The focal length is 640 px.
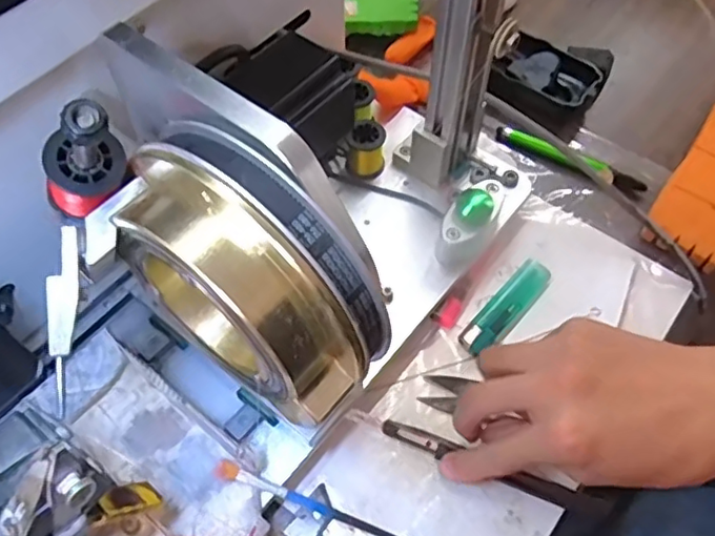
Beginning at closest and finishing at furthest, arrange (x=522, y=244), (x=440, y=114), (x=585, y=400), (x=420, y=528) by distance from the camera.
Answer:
(x=585, y=400) → (x=420, y=528) → (x=440, y=114) → (x=522, y=244)

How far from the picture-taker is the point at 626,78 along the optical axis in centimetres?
52.4

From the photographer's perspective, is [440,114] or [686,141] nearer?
[440,114]

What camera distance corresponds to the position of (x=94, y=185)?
0.753 ft

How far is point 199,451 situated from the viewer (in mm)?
343

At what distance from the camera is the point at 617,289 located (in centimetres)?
41.6

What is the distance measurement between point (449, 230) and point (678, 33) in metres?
0.34

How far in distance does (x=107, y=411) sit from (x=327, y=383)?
6.70 inches

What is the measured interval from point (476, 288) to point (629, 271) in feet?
0.33

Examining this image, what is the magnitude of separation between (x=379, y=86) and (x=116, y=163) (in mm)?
285

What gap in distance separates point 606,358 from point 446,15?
0.19 m

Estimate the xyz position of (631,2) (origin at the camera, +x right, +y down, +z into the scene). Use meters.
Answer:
(0.248, -0.240, 0.575)

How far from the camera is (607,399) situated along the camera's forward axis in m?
0.29

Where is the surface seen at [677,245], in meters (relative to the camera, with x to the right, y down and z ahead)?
(0.215, -0.015, 0.426)

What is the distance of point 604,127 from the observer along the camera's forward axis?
0.50 metres

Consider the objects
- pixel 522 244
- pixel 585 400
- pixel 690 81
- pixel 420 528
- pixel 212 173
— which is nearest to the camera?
pixel 212 173

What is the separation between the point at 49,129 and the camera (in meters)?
0.31

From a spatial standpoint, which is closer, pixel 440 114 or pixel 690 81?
pixel 440 114

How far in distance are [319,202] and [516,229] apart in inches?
10.34

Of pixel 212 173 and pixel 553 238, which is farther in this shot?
pixel 553 238

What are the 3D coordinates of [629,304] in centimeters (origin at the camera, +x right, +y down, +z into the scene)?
(17.6, 2.3, 41.2)

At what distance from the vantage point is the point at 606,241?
441mm

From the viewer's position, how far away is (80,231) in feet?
0.75
